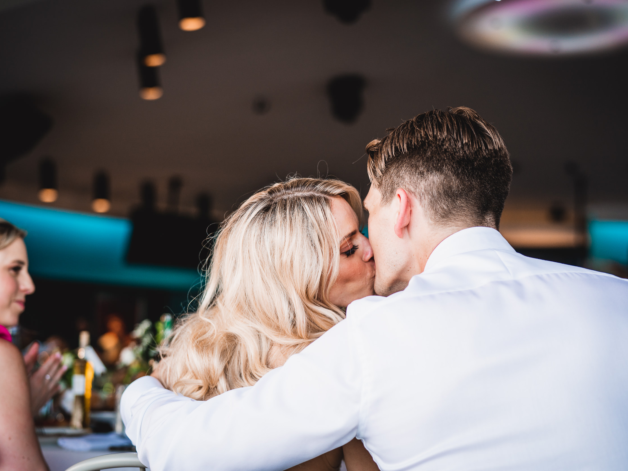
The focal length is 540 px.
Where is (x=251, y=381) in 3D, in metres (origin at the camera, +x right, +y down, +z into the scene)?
(-0.16, 0.39, 1.44)

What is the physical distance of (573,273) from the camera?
39.9 inches

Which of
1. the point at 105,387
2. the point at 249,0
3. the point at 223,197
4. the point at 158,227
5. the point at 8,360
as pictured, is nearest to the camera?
the point at 8,360

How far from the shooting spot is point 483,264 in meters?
1.05

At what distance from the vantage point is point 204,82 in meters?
5.05

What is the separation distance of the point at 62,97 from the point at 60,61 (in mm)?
687

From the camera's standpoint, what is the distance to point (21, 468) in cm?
162

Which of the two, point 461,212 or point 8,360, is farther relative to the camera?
point 8,360

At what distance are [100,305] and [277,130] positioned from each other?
5.40m

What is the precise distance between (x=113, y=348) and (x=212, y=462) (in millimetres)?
6220

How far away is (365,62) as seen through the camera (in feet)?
15.2

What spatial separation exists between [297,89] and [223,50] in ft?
2.61

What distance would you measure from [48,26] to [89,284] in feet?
18.6

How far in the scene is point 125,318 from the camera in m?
9.48

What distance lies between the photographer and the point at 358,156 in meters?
5.91

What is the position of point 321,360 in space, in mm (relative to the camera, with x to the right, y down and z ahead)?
(13, 224, 976)

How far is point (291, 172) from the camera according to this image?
635 centimetres

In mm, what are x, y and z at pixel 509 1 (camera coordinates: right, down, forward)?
(1430, -1706, 3948)

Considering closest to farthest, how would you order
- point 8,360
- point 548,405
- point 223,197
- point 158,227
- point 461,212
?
point 548,405 → point 461,212 → point 8,360 → point 158,227 → point 223,197

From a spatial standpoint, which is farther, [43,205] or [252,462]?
[43,205]

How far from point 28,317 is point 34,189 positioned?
202cm

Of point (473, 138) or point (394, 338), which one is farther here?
point (473, 138)

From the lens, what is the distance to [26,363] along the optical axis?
7.08 ft
